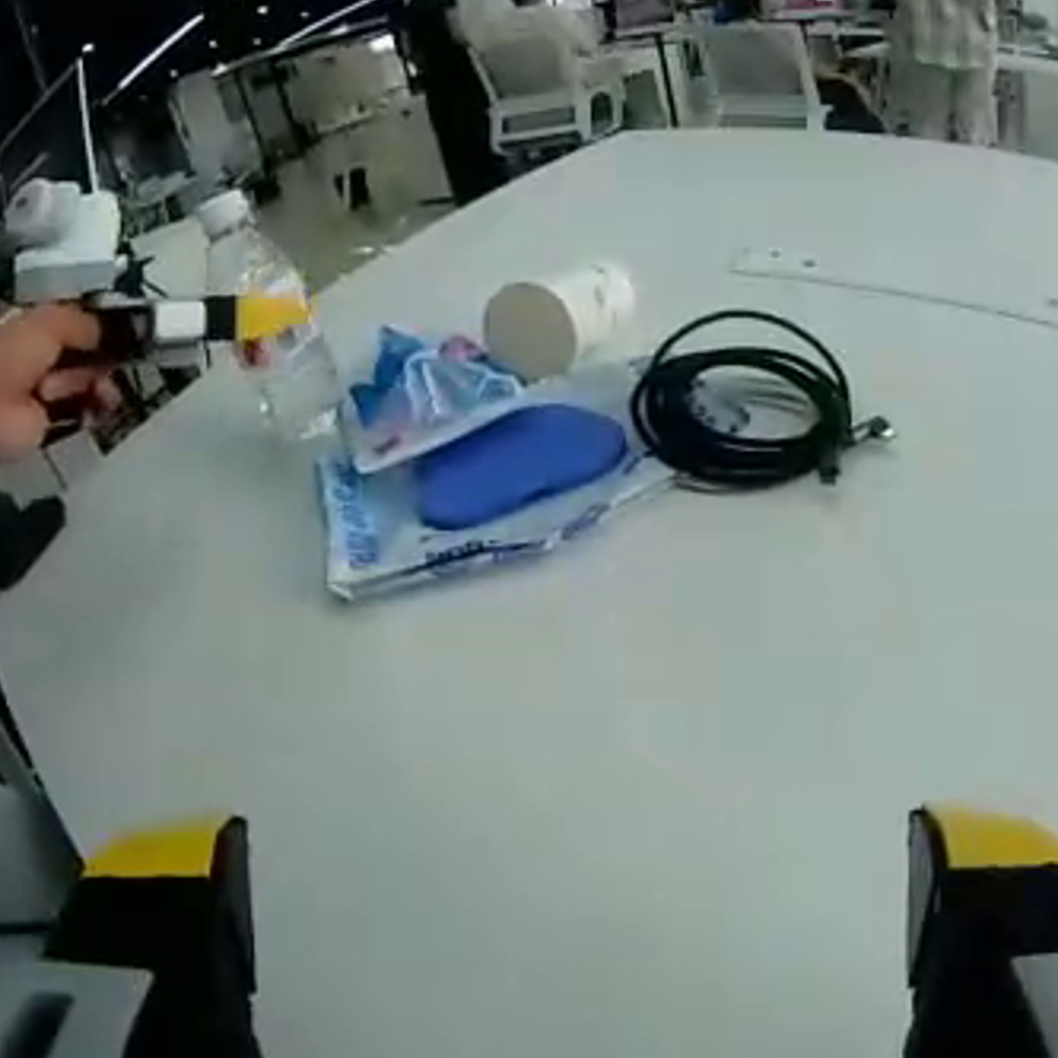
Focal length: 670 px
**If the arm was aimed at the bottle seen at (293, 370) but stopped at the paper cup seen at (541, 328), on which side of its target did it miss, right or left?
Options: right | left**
right

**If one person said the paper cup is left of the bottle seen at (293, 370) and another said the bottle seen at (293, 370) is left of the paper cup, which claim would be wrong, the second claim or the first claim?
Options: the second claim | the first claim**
the first claim

